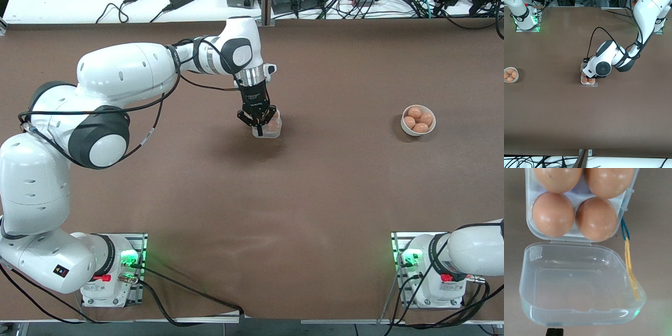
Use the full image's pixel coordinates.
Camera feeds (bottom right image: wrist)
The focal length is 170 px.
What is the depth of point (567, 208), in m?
0.161
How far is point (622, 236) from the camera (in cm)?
24.3
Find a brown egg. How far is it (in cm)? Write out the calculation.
Pixel: (553, 213)
Edge pixels: (532, 211), (574, 218)
Size in pixels = √((574 - 532)² + (218 - 211)²) = 43 px
Physical size ≈ 4.2 cm
Depth = focal length × physical size / size in pixels = 170 × 4.2 / 43 = 16.6 cm
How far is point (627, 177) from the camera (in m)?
0.138
